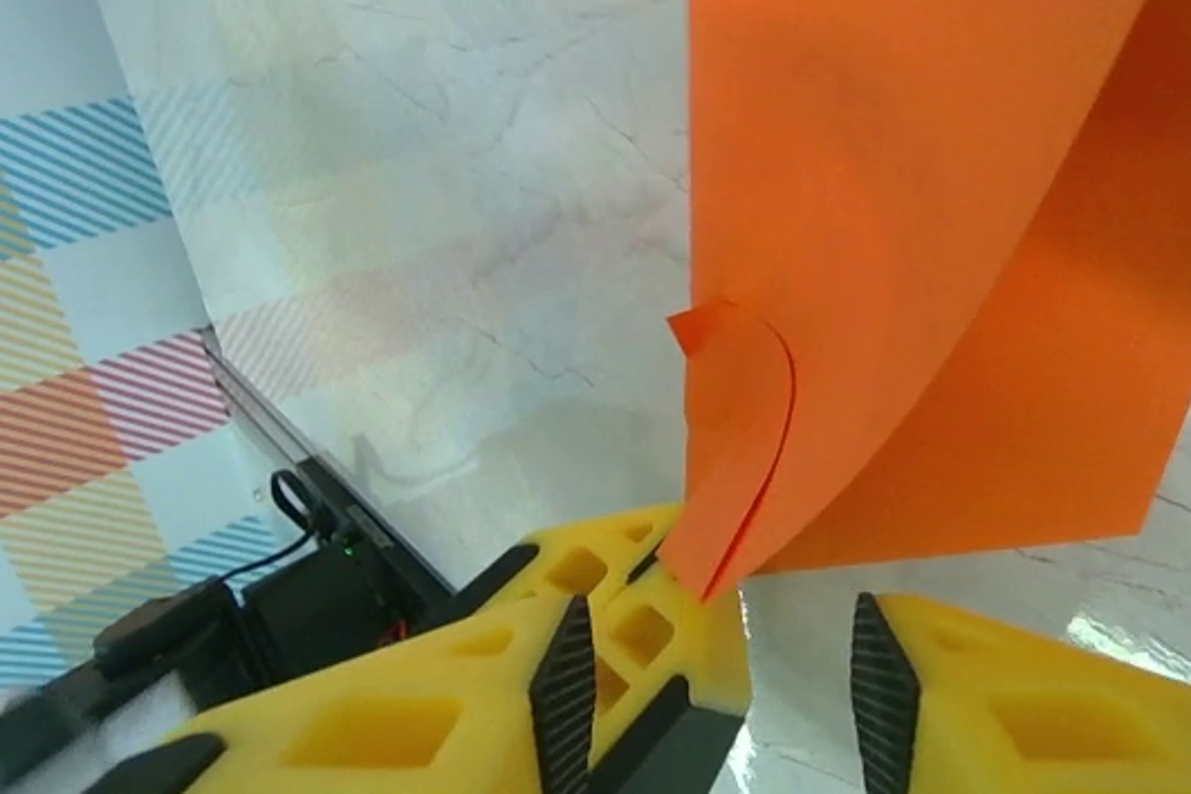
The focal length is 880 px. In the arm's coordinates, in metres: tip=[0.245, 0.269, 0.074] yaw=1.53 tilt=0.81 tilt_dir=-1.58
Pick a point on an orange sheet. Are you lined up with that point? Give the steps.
Orange sheet: pixel (990, 263)
Where the gripper would land, going straight down: (1030, 400)
Error right in the picture ≈ -0.010 m
Error up in the picture ≈ 0.020 m
Picture right, in the arm's axes = (cos(yaw), sin(yaw)) = (cos(1.53), sin(1.53)) = (0.041, 0.999)
Picture up, in the arm's axes = (-sin(yaw), cos(yaw)) = (-0.999, 0.041)
Move = error right * picture right + error up * picture up = -0.010 * (0.041, 0.999) + 0.020 * (-0.999, 0.041) = (-0.020, -0.009) m
Target = tip + move = (0.245, 0.269) + (-0.020, -0.009) = (0.225, 0.260) m
Distance to move = sqrt((-0.020)^2 + (-0.009)^2) = 0.022 m
Lined up (within 0.02 m)? 0.022 >= 0.02, so no
